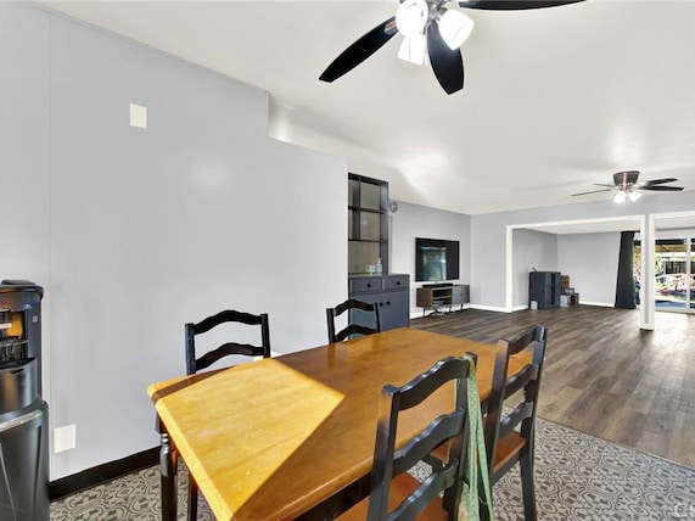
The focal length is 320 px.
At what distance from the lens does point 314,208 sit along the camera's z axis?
2818 millimetres

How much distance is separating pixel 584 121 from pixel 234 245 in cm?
319

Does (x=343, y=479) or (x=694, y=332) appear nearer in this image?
(x=343, y=479)

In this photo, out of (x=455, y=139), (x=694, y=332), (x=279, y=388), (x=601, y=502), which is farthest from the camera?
(x=694, y=332)

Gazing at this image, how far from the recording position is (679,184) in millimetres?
4750

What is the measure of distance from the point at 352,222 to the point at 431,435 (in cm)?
337

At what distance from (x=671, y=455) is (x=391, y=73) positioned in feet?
10.1

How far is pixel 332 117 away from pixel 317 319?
1.83 m

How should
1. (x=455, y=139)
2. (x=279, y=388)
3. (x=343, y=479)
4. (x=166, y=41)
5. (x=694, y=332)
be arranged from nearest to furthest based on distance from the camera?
(x=343, y=479) < (x=279, y=388) < (x=166, y=41) < (x=455, y=139) < (x=694, y=332)

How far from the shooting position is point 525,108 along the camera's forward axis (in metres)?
2.63

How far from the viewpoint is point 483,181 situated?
500 cm

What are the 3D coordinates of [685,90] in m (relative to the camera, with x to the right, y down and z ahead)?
(2.48, -1.24, 2.22)

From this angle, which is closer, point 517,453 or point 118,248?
point 517,453

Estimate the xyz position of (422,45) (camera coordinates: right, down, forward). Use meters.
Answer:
(0.38, -1.08, 1.59)

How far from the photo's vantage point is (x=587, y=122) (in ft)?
9.20

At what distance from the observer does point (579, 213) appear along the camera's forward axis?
20.4ft

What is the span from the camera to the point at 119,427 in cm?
191

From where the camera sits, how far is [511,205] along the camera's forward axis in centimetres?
669

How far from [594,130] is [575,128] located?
8.3 inches

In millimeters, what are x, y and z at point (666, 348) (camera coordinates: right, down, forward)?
(4519, 1247, 4316)

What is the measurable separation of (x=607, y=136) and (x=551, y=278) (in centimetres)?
589

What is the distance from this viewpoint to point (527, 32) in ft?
5.72

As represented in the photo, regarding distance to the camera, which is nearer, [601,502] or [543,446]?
[601,502]
